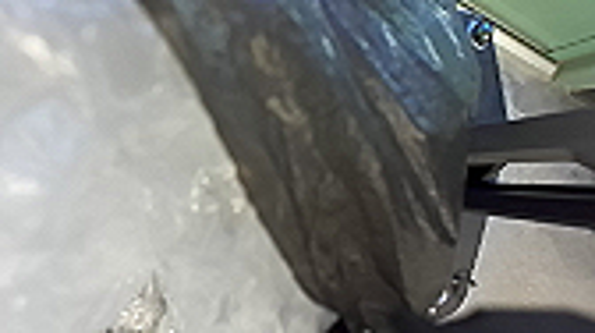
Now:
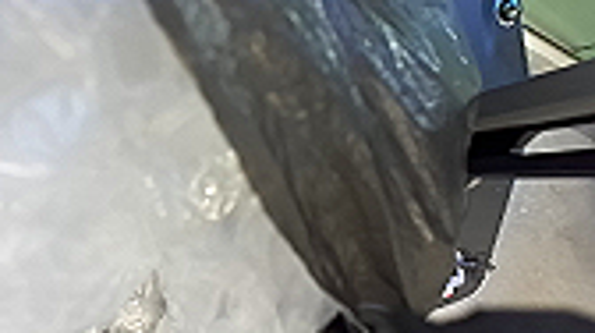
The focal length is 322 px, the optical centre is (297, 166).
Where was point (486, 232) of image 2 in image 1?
[468, 248]
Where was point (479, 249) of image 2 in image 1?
[461, 267]
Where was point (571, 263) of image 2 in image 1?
[552, 254]
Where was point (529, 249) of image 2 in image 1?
[511, 244]
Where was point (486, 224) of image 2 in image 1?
[468, 241]
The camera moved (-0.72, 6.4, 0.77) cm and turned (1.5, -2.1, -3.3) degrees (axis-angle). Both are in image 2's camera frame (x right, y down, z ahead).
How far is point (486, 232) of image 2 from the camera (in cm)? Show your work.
Same point in image 1: (468, 248)
Lens distortion: small
Without the rotation = (468, 248) rotated by (-1.5, 2.1, 3.3) degrees = (479, 269)
Shift in y = 269 − 232 = 37 px
Pixels from centre = 269 − 166 = 103 px
Depth = (focal length × move down − pixels from centre × move ahead) / shift = (322 × 6.4 − 103 × 0.77) / 37 = (2060.8 − 79.31) / 37 = 1981.49 / 37 = 53.6 cm
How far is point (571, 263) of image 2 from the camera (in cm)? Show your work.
Same point in image 1: (552, 254)
Lens distortion: small
Without the rotation = (552, 254) rotated by (-1.5, 2.1, 3.3) degrees = (568, 281)
Shift in y = 281 − 263 = 18 px
Pixels from centre = 281 − 166 = 115 px
Depth = (focal length × move down − pixels from centre × move ahead) / shift = (322 × 6.4 − 115 × 0.77) / 18 = (2060.8 − 88.55) / 18 = 1972.25 / 18 = 109.6 cm
